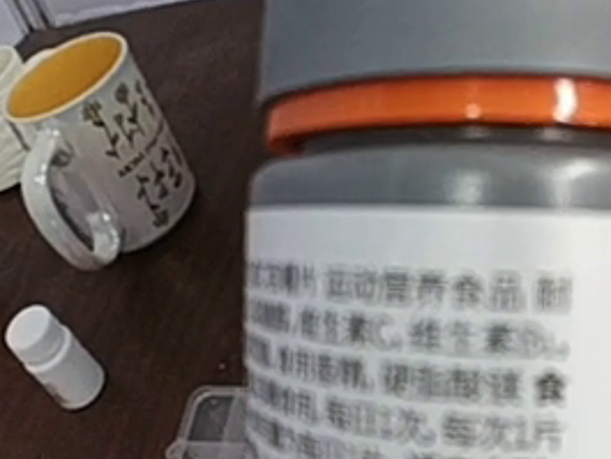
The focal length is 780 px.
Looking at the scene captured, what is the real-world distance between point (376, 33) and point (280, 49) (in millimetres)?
11

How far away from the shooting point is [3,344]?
49.1 cm

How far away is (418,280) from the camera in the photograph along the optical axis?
53 millimetres

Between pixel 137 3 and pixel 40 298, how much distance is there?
475 mm

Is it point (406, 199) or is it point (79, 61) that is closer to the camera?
point (406, 199)

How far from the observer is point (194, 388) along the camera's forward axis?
41.3cm

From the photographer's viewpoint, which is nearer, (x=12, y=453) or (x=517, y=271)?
(x=517, y=271)

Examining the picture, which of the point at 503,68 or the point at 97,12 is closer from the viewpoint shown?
the point at 503,68

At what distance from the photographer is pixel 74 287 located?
506 millimetres

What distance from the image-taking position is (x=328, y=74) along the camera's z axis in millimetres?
59

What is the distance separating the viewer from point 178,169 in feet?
1.658

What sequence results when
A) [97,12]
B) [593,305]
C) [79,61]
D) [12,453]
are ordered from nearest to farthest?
[593,305] → [12,453] → [79,61] → [97,12]

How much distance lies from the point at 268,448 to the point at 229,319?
1.239 ft

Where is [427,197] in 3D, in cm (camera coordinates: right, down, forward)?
(0.8, -0.2, 5.3)

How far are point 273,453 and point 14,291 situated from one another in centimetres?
50.5

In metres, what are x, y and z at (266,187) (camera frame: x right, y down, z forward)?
(-0.003, -0.003, 0.065)

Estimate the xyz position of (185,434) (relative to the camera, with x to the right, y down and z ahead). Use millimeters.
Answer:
(-64, 105, 393)

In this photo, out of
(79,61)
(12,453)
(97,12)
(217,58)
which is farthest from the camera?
(97,12)

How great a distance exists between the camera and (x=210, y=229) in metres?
0.502

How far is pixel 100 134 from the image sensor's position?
0.444 meters

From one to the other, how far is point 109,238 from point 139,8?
1.323ft

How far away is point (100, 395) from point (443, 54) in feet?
1.358

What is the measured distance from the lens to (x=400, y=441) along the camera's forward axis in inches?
2.12
